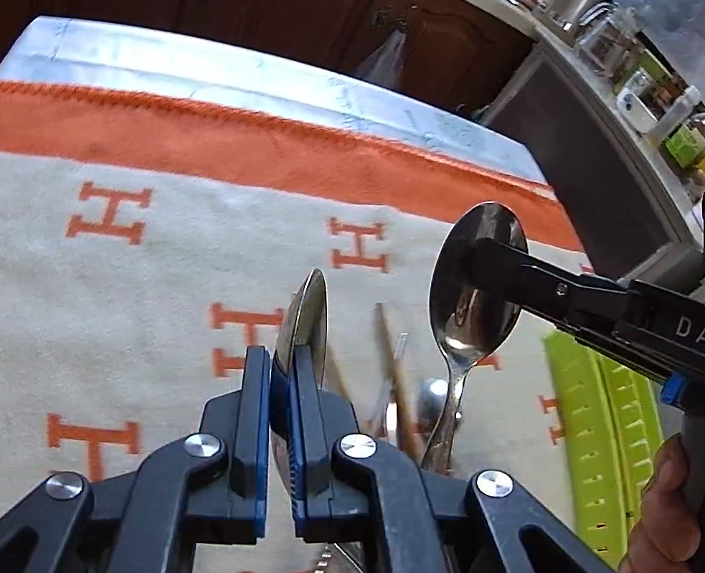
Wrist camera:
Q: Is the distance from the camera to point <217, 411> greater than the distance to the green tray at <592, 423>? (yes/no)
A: No
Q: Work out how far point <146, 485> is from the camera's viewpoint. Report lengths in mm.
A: 64 mm
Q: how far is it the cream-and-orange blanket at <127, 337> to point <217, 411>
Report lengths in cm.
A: 14.6 cm
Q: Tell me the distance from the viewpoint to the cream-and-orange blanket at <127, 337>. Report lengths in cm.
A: 20.9 cm
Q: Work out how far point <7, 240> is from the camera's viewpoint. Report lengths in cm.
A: 19.4 cm
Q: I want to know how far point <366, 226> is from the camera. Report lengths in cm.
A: 34.0 cm
